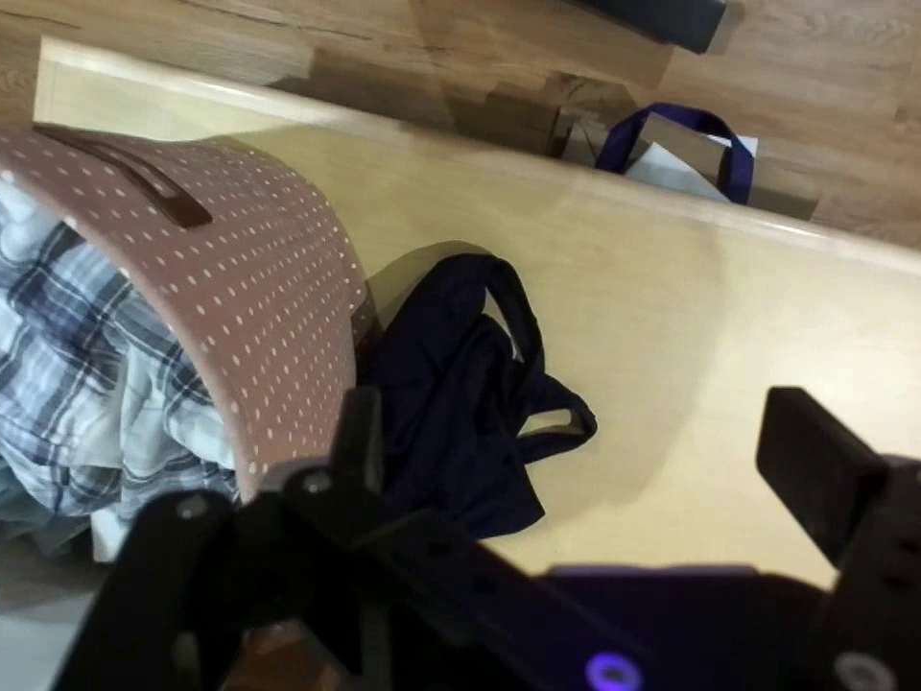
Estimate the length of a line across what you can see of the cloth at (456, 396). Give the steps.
Physical size ~ 25.3 cm
Endpoints: (405, 301), (527, 525)
Apparent size = sqrt((527 - 405)**2 + (525 - 301)**2) = 255 px
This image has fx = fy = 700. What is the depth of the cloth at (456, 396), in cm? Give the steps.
Distance = focal length * physical size / apparent size = 700 * 25.3 / 255 = 69.5 cm
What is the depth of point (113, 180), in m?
0.321
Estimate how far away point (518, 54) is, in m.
1.109
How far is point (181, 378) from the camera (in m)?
0.402
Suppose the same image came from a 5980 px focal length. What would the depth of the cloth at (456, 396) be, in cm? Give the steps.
Distance = focal length * physical size / apparent size = 5980 * 25.3 / 255 = 593.3 cm
